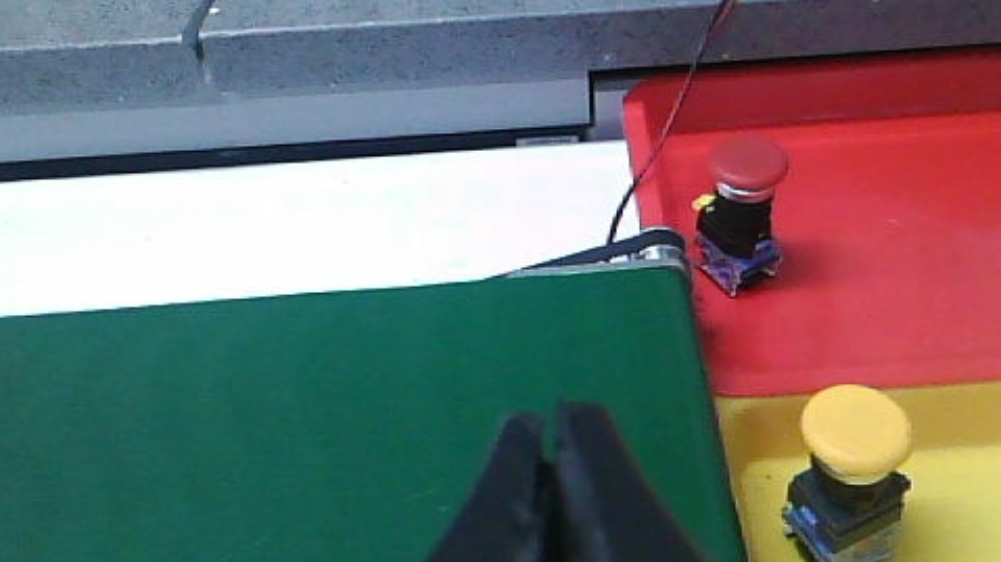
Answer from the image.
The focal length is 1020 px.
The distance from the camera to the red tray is 22 inches.
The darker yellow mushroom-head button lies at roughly 14 inches from the camera.
